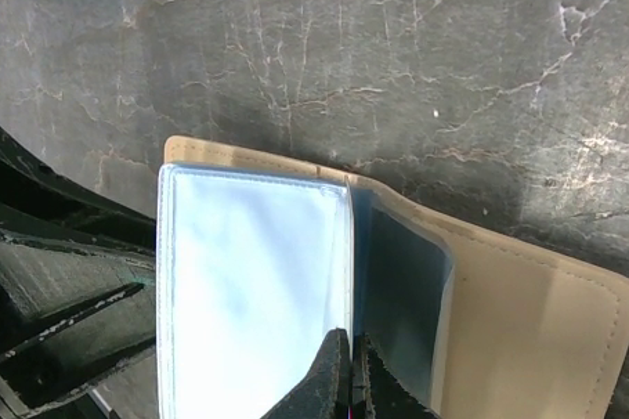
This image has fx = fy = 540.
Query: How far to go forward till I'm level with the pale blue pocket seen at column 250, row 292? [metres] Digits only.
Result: 0.030
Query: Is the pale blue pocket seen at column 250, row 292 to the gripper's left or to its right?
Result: left
